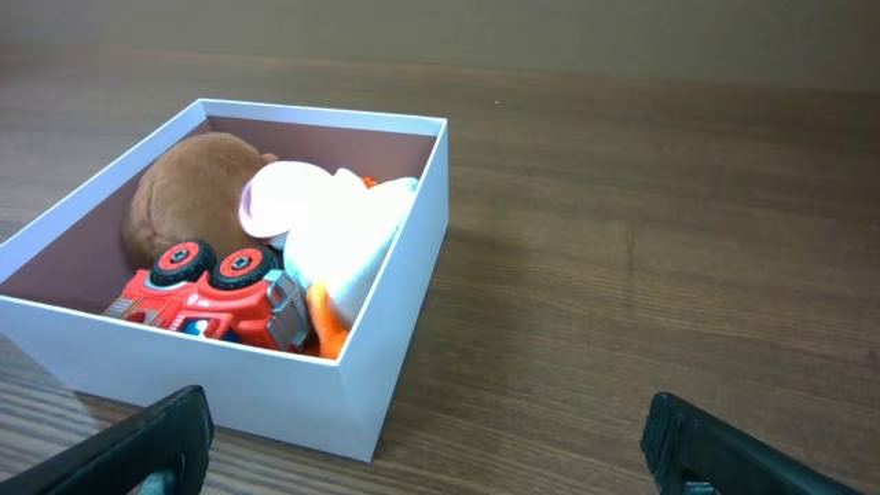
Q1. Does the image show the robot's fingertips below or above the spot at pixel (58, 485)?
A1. above

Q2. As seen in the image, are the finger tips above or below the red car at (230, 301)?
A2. below

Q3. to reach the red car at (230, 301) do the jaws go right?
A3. nope

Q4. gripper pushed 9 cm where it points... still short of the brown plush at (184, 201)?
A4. yep

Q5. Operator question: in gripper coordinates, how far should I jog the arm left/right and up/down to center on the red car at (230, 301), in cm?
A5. left by 10.2 cm; down by 4.4 cm

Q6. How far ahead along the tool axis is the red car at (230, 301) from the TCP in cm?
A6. 11.4 cm

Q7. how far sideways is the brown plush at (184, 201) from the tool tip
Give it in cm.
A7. left by 15.0 cm

